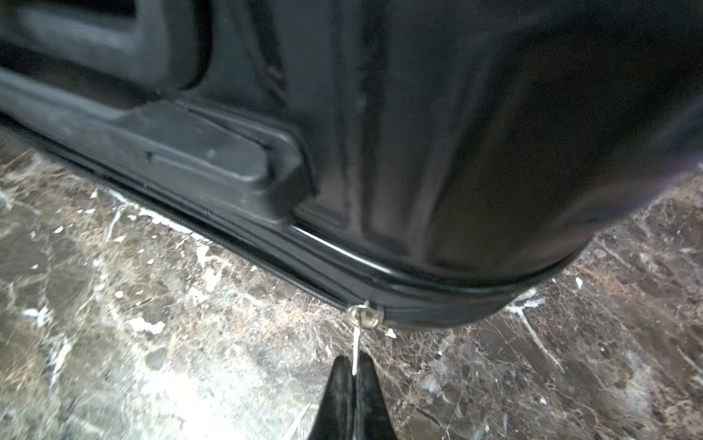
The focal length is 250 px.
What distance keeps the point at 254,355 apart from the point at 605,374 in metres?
0.26

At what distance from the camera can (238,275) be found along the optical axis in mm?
222

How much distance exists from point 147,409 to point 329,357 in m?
0.14

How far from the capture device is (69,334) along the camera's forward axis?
0.675 ft

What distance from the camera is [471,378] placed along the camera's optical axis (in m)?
0.18

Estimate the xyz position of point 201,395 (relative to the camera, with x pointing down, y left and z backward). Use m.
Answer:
(0.119, 0.109, -0.183)

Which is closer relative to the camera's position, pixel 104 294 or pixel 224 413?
pixel 224 413

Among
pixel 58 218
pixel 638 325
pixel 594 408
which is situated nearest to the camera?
pixel 594 408

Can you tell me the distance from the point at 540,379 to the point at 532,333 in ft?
0.10

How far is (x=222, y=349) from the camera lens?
0.644 ft

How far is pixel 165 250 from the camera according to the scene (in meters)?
0.23

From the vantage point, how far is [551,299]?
203 mm

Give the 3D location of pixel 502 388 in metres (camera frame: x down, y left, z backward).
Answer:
(0.110, -0.112, -0.178)

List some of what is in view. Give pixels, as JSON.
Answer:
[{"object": "zippers", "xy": [213, 217]}]

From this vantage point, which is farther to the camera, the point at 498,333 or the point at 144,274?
the point at 144,274

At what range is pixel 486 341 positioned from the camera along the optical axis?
0.629 ft

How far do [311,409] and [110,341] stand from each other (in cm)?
17.5

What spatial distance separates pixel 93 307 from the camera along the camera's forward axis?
0.704 feet
